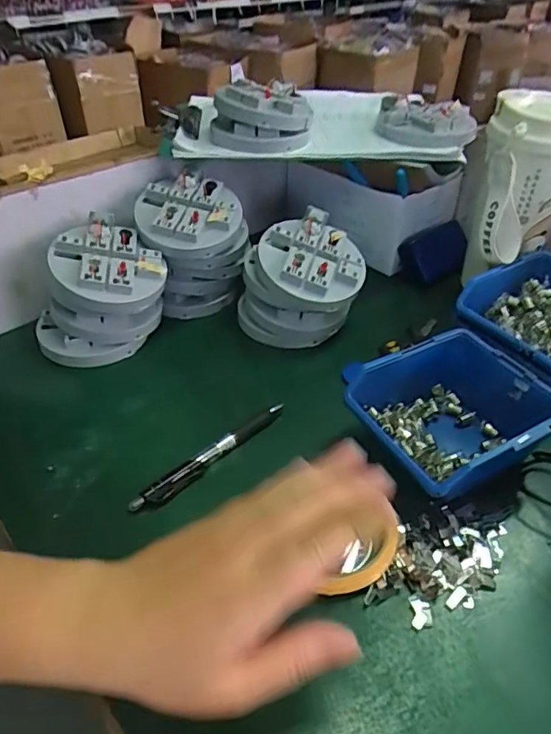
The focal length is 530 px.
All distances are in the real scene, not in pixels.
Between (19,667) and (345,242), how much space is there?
1.356 feet

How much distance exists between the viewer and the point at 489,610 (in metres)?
0.327

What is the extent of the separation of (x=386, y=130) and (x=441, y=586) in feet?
1.509

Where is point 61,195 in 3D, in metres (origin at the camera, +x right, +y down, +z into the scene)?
(-0.201, -0.162, 0.493)

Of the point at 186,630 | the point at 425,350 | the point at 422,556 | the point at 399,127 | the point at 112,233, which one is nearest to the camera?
the point at 186,630

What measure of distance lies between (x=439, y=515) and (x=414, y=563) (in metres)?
0.043

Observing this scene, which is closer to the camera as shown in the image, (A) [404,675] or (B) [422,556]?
(A) [404,675]

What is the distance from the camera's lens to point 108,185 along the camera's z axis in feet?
1.683

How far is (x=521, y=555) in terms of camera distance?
356mm

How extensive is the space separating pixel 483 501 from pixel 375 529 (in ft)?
0.534

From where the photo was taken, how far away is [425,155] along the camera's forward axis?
20.83 inches

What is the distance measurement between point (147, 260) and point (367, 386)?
22.8 centimetres

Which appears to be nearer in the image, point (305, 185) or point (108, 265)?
point (108, 265)

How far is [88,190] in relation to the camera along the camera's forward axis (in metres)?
0.497

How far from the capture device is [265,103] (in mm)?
510

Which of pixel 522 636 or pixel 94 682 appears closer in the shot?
pixel 94 682

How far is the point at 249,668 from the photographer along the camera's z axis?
243mm

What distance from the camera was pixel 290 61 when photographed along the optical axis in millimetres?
2392

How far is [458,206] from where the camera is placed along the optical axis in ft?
2.094

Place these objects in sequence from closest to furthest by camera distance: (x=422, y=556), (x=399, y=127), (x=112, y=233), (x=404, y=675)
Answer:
1. (x=404, y=675)
2. (x=422, y=556)
3. (x=112, y=233)
4. (x=399, y=127)

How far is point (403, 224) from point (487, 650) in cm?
41.9

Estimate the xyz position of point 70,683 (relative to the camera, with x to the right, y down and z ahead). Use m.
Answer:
(-0.097, 0.150, 0.252)

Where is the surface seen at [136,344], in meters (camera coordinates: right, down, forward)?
(-0.132, -0.022, 0.499)
